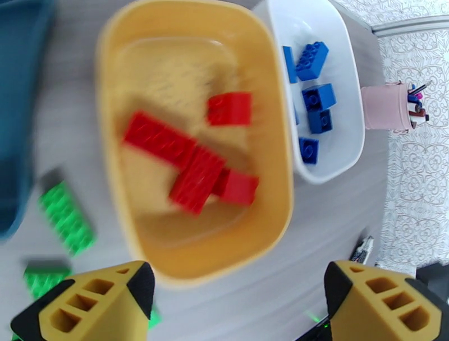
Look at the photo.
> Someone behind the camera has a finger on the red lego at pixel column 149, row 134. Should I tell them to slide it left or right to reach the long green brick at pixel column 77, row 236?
left
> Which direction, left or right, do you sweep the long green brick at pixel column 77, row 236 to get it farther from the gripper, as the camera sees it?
left
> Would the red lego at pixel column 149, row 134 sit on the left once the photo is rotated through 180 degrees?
no
